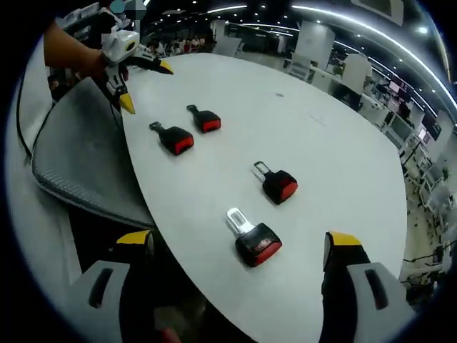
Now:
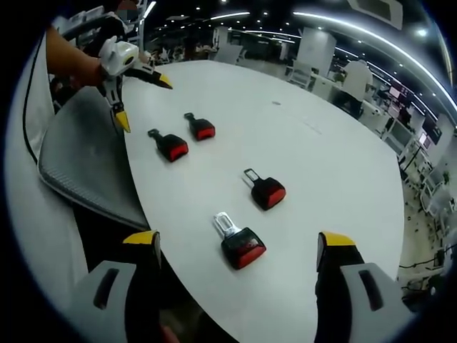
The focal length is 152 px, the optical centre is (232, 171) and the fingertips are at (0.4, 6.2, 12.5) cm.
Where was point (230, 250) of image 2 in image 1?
[245, 248]
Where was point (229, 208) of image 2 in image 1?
[241, 203]
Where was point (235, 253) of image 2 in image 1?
[251, 251]
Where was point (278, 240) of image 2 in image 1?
[292, 235]
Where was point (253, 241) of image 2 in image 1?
[268, 238]
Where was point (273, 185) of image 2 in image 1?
[285, 178]
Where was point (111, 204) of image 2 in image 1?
[110, 203]
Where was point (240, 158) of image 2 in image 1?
[247, 150]
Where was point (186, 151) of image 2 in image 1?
[191, 144]
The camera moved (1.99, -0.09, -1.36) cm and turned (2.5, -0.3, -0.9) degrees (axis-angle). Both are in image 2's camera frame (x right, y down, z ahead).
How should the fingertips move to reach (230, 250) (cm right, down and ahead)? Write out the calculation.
In image 1: (245, 248)
Lens distortion: too large to triangulate
Depth ≈ 19.0 cm
Right of the camera ≈ -0.3 cm
Down from the camera ≈ 10.9 cm
Offset = (right, down, depth) - fingertips = (-0.3, 10.9, 19.0) - (0.4, 6.2, 12.5) = (-0.7, 4.7, 6.5) cm
If I closed now, would that point be between the fingertips? no
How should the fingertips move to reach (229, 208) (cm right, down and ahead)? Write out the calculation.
In image 1: (241, 203)
Lens distortion: small
Without the rotation = (241, 203) rotated by (-2.5, 0.3, 0.9) degrees = (241, 210)
Parallax in x = 241 - 229 = 12 px
Pixels from centre = 241 - 232 = 9 px
Depth = (focal length · move right - pixels from centre · move ahead) / parallax = (152 · 1.99 - 9 · (-1.36)) / 12 = (302.48 - (-12.24)) / 12 = 314.72 / 12 = 26.2 cm
Right of the camera = (x - centre x) · depth / focal length = (229 - 232) · 26.2 / 152 = -0.5 cm
Down from the camera = (y - centre y) · depth / focal length = (208 - 171) · 26.2 / 152 = 6.4 cm
Offset = (right, down, depth) - fingertips = (-0.5, 6.4, 26.2) - (0.4, 6.2, 12.5) = (-0.9, 0.2, 13.7) cm
If I closed now, would that point be between the fingertips? no
